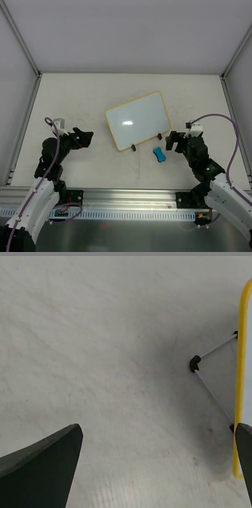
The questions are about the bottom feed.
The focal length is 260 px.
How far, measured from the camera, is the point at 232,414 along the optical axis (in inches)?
13.86

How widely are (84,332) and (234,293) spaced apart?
33.5 centimetres

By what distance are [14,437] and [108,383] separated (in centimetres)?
10.5

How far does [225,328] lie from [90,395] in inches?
10.81

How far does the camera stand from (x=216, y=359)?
1.267ft

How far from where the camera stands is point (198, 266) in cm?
47.3

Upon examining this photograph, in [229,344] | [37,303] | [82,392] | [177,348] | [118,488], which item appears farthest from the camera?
[229,344]

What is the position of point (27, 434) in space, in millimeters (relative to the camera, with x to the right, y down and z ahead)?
(-84, 46, 235)

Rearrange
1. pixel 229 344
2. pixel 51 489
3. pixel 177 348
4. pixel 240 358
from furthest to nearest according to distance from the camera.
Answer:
pixel 229 344, pixel 177 348, pixel 240 358, pixel 51 489

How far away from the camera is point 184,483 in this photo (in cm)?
27.3

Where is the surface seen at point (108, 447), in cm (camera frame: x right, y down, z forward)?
(-1.7, 6.5, 25.8)

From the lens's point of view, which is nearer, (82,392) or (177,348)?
(82,392)

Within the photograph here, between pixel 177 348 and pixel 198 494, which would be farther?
pixel 177 348

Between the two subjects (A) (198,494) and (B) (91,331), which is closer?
(A) (198,494)

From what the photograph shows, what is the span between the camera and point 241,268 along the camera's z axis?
547mm

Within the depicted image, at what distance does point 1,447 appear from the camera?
0.22m

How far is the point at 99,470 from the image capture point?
24.5 centimetres

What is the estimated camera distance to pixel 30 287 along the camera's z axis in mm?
303

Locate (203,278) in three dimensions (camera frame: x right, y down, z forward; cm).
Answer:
(13.7, -18.2, 46.3)

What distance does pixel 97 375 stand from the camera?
0.950 ft

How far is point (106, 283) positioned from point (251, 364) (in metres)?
0.22

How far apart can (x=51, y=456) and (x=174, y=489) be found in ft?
0.63
